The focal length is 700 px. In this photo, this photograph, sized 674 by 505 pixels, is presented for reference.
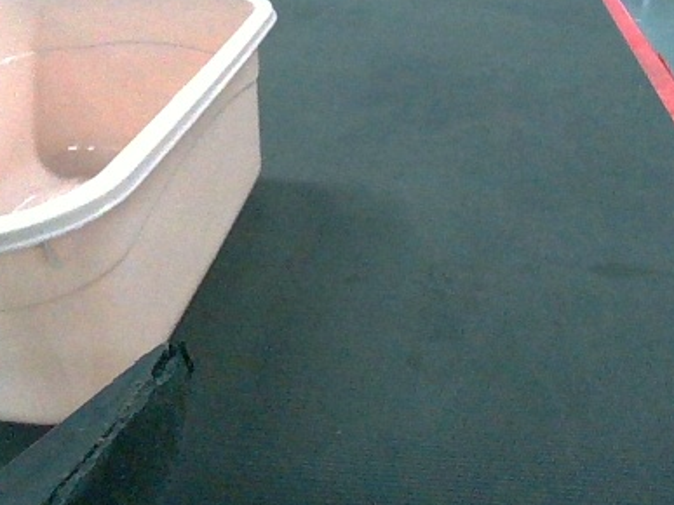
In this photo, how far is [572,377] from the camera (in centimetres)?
39.6

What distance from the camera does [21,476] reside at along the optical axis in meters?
0.079

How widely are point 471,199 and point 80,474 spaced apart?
0.505m

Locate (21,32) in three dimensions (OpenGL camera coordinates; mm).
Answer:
(-245, 173, -552)

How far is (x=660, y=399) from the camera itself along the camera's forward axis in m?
0.378

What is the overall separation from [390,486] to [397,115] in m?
0.438

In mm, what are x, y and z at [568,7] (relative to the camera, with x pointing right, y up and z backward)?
(348, 370, -996)

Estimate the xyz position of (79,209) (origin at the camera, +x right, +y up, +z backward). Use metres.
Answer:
(-0.101, 0.017, -0.283)

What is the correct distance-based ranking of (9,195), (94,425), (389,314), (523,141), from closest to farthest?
(94,425) < (389,314) < (9,195) < (523,141)

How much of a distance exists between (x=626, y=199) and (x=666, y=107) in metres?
0.216

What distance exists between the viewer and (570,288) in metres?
0.460

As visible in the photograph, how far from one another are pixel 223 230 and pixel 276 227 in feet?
0.165

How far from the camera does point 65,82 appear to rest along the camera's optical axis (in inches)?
22.66

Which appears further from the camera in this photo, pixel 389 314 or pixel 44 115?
pixel 44 115

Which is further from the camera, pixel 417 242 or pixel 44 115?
pixel 44 115

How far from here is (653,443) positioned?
0.356 m

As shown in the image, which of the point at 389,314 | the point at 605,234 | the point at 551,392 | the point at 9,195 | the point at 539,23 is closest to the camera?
the point at 551,392

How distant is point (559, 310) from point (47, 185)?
419 mm

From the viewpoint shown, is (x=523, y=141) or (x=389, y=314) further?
(x=523, y=141)

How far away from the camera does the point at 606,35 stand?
2.939 ft

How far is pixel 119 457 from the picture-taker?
0.087m

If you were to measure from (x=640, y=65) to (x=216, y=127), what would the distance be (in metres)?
0.592

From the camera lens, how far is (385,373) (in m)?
0.407
